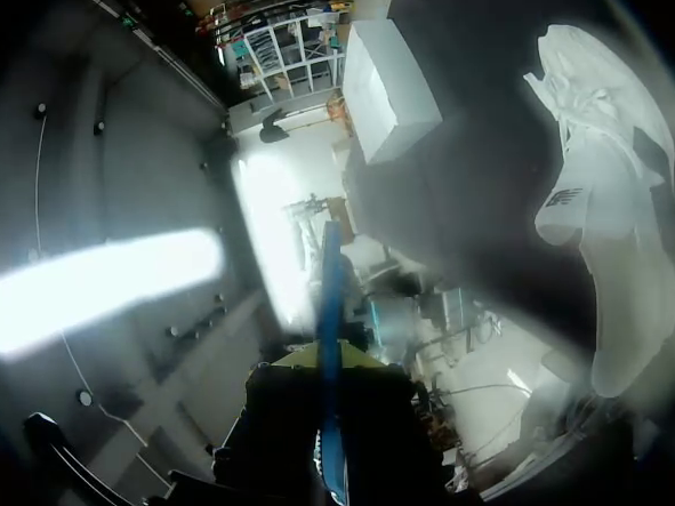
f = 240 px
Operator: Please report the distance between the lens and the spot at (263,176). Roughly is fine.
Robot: 444 cm.
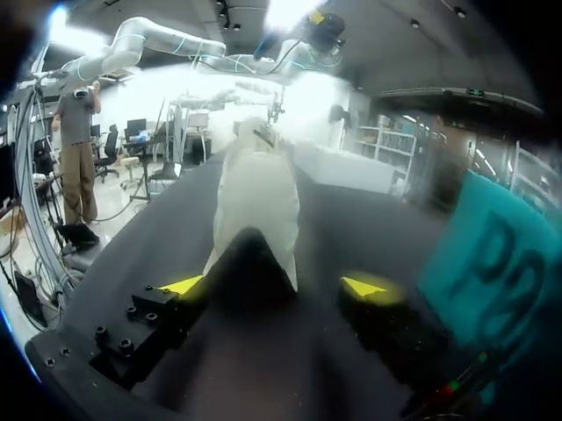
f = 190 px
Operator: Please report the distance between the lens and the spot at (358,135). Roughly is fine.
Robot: 457 cm.
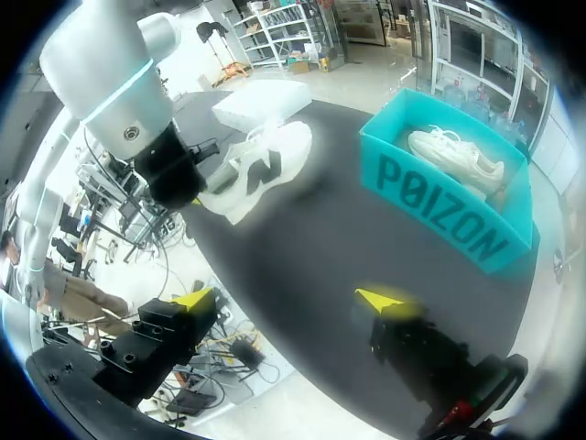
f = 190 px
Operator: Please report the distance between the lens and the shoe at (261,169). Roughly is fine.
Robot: 37 cm.
